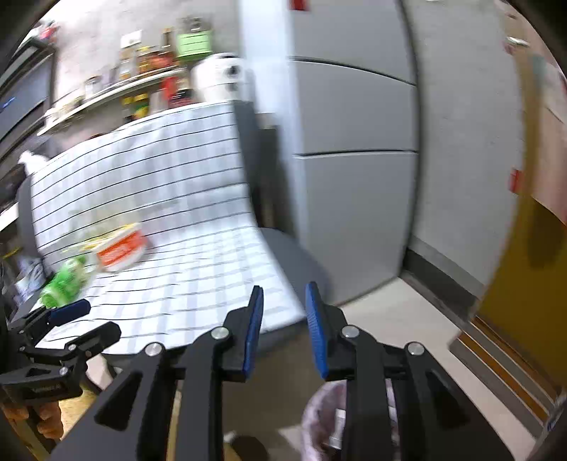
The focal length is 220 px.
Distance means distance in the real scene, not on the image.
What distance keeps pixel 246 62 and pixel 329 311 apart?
0.96m

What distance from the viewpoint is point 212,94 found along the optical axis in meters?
0.65

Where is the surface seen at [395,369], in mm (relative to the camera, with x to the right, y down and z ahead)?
(41, 48, 62)

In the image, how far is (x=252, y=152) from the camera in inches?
20.43

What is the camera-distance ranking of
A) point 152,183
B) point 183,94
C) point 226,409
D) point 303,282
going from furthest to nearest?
point 183,94
point 226,409
point 152,183
point 303,282

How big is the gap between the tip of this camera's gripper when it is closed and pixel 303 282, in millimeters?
199

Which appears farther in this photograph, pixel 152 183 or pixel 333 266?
pixel 333 266

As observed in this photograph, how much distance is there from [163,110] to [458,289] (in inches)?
57.20

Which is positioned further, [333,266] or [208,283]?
[333,266]

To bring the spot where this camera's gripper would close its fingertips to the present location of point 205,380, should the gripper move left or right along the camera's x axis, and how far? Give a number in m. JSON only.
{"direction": "left", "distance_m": 0.025}

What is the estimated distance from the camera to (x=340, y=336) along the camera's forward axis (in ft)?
0.25

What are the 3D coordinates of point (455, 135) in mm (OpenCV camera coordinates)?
(634, -382, 545)

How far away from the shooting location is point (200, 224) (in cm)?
53.0

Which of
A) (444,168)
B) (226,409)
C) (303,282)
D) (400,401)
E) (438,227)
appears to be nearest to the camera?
(400,401)

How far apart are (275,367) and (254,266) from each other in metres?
0.47

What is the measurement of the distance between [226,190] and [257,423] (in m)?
0.66

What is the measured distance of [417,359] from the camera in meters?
0.06

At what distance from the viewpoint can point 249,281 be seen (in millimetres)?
342

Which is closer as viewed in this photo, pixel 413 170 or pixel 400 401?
pixel 400 401

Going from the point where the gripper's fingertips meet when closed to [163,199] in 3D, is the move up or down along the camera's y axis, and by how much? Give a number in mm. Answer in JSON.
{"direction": "up", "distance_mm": 137}

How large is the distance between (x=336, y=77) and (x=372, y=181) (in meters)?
0.34

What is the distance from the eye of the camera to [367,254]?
78.9cm

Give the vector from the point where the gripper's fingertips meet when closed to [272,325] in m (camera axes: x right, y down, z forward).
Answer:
(-0.014, 0.071, 0.128)

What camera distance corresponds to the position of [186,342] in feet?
0.77

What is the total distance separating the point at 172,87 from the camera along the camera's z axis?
565 mm

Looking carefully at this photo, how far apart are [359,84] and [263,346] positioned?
672 millimetres

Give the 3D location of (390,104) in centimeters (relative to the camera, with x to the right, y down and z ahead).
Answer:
(34.9, -43.7, 54.6)
